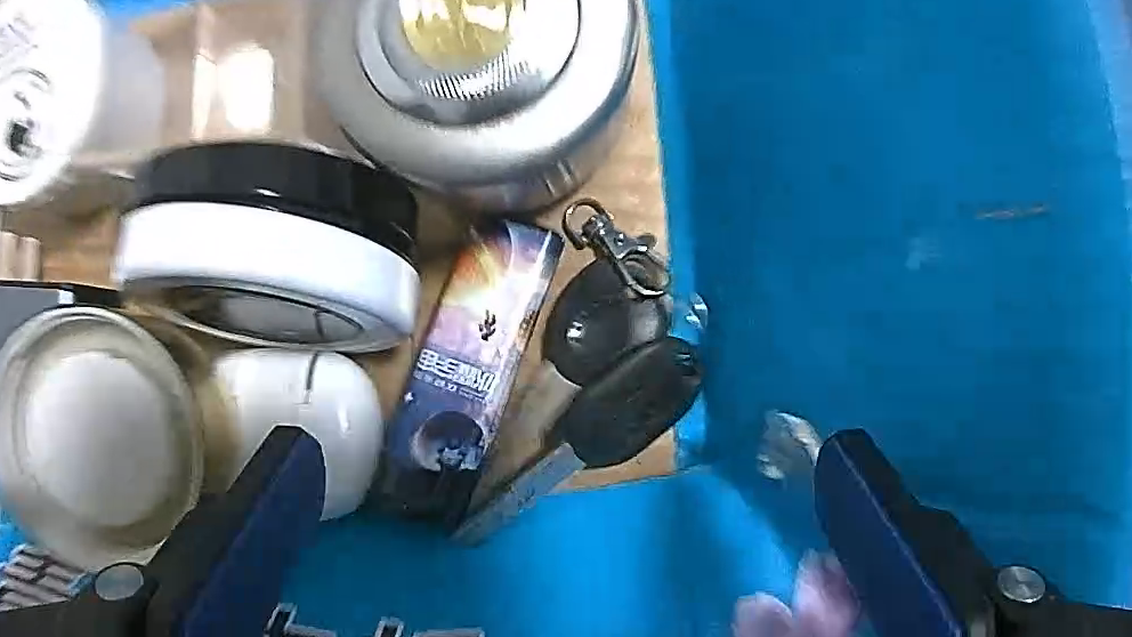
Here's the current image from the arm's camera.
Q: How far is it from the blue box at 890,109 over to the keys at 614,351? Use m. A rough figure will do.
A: Around 0.09 metres, point to point.
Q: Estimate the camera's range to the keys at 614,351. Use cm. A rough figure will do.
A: It's roughly 16 centimetres from the lens.
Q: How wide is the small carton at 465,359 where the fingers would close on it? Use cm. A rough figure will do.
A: Close to 2 centimetres.
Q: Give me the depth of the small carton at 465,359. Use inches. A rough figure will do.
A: Around 6 inches.
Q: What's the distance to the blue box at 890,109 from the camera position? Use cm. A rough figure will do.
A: About 11 centimetres.
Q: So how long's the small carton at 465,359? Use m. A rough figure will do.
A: Roughly 0.08 metres at its longest.
